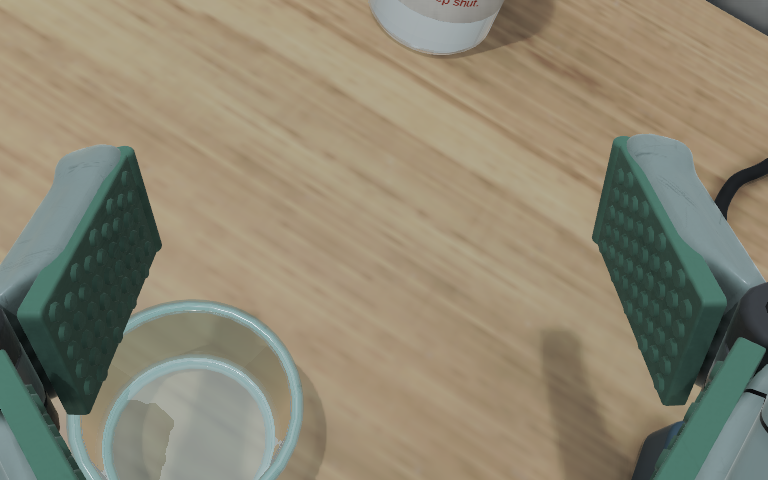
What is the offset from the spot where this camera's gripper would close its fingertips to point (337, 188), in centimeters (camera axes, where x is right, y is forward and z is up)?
(-1.5, 12.4, 1.1)

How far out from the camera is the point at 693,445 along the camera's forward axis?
79 mm

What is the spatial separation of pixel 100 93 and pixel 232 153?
53 mm

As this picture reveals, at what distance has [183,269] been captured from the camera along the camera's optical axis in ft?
0.757

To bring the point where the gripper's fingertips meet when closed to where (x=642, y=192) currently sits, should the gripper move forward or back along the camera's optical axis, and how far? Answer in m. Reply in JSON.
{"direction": "back", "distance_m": 0.019}

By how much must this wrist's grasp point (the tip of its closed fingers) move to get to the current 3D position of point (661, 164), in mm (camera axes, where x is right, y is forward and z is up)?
(50, -16, 5)

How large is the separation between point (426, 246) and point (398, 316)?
0.031 metres

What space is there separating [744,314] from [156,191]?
0.197 metres

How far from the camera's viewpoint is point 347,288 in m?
0.241

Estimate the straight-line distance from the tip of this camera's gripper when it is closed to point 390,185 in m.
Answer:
0.131

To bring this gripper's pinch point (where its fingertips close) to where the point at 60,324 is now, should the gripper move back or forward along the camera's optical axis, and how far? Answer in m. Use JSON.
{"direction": "back", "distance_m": 0.033}

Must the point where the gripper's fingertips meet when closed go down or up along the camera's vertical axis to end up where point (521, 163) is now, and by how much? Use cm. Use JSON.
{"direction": "up", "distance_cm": 2.4}

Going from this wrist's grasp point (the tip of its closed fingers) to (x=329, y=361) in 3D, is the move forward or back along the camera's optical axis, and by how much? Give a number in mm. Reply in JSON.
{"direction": "forward", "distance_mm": 91}

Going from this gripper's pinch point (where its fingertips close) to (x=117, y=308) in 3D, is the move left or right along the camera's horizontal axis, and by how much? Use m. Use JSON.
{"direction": "left", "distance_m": 0.045}

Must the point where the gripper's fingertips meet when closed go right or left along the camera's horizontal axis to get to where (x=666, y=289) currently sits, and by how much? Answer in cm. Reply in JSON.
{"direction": "right", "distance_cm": 4.6}

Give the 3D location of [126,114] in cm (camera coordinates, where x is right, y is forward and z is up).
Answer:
(-9.4, 25.5, 4.6)

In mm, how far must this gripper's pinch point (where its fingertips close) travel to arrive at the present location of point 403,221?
124

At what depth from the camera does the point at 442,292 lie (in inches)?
9.79

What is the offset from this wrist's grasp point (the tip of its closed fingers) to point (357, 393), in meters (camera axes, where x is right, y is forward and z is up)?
(-0.007, 0.088, -0.057)

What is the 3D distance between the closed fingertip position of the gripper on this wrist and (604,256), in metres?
0.047
